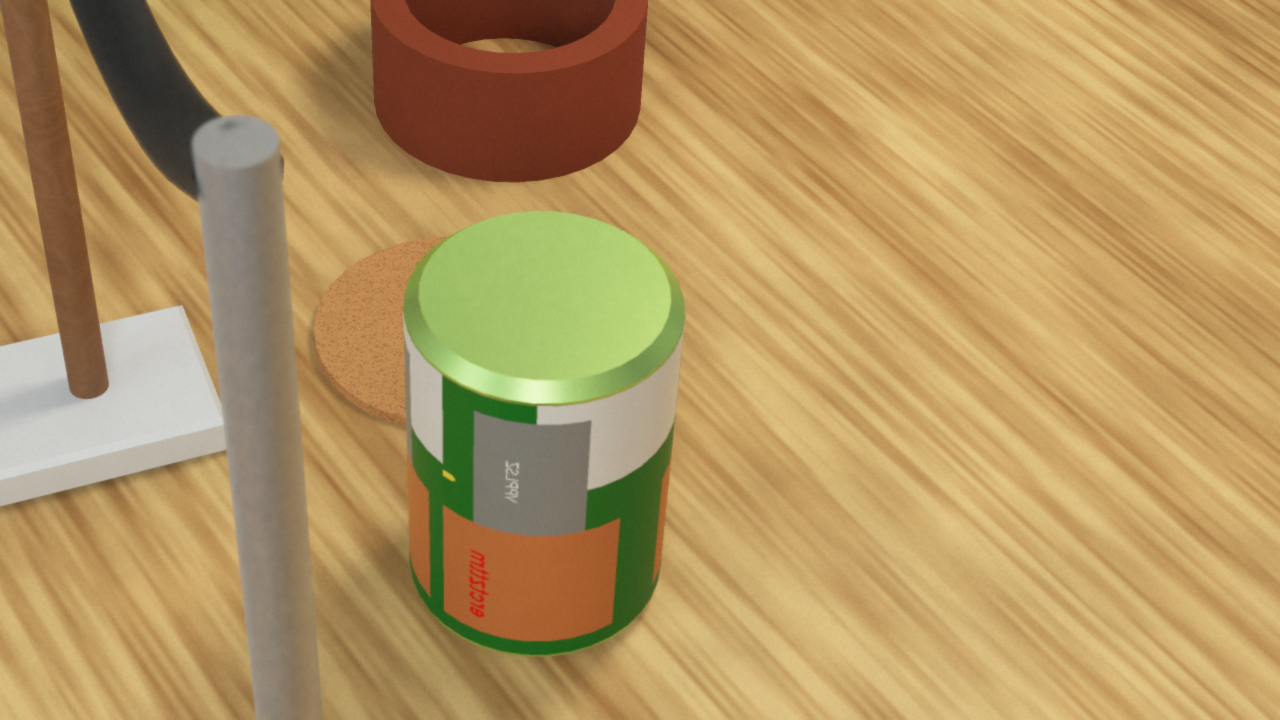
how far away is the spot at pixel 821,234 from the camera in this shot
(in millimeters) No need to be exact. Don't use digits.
seven hundred fifty-one millimetres
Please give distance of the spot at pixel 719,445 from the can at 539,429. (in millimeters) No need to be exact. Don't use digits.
one hundred forty-four millimetres
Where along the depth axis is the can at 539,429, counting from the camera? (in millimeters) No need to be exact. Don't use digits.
five hundred forty millimetres
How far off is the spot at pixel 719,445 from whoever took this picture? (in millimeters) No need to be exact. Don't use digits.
six hundred seventy-four millimetres
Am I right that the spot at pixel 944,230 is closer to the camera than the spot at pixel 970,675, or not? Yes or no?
no
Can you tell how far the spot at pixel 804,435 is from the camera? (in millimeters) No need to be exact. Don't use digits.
six hundred eighty millimetres
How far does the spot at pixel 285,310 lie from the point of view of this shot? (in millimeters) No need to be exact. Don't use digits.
three hundred twenty-three millimetres
